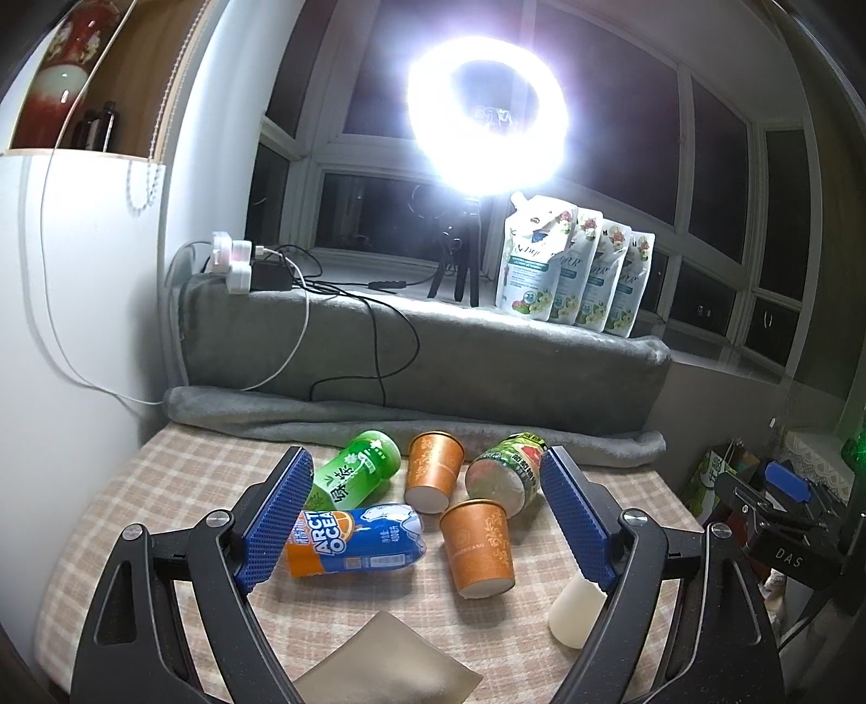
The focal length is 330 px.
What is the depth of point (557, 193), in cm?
112.7
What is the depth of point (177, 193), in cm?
38.2
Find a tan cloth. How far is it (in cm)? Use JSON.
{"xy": [188, 473], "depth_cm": 33.1}
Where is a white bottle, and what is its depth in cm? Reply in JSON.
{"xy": [575, 610], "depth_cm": 20.6}
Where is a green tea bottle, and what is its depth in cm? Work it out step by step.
Location: (368, 463)
Edge pixels: (335, 457), (367, 496)
Size in pixels = sqrt((367 - 335)^2 + (496 - 457)^2) = 50 px
True size: about 5.6 cm
Depth = focal length * true size / size in pixels = 330 * 5.6 / 50 = 37.0 cm
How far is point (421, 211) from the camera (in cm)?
116.7
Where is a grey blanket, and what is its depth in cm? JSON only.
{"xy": [260, 416], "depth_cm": 43.3}
